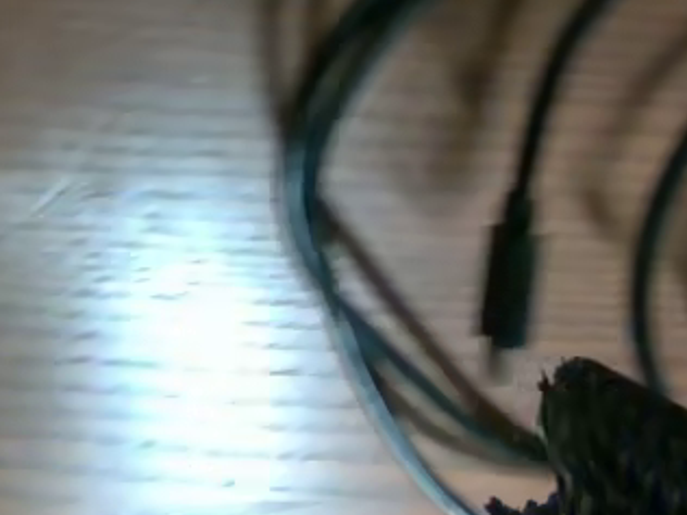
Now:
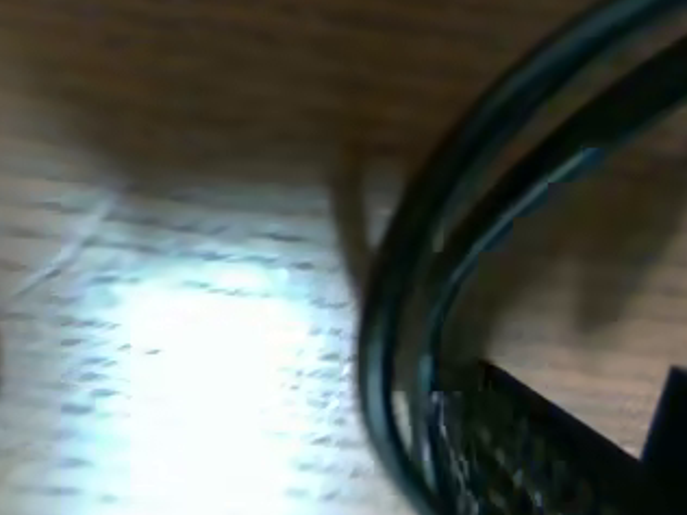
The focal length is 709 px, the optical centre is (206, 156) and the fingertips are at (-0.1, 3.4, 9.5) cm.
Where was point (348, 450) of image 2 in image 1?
[282, 307]
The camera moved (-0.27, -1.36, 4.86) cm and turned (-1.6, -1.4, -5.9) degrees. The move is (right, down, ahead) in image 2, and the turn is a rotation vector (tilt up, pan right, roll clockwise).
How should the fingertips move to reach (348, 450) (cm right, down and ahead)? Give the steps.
In image 1: (282, 307)
Lens distortion: small
Without the rotation = (282, 307) rotated by (1.6, 1.4, 5.9) degrees = (284, 295)
Parallax in y = 295 − 450 = -155 px
Pixels from centre = 295 − 156 = 139 px
Depth = (focal length × move down − pixels from centre × move ahead) ÷ parallax = (709 × (-1.36) − 139 × 4.86) ÷ (-155) = (-964.24 − 675.54) ÷ (-155) = -1639.78 ÷ (-155) = 10.6 cm
Right of the camera = (x − centre x) × depth ÷ focal length = (348 − 206) × 10.6 ÷ 709 = 2.1 cm
Down from the camera = (y − centre y) × depth ÷ focal length = (450 − 156) × 10.6 ÷ 709 = 4.4 cm
From the fingertips = (right, down, depth) − fingertips = (2.1, 4.4, 10.6) − (-0.1, 3.4, 9.5) = (2.2, 1.0, 1.1) cm
Between the fingers? maybe
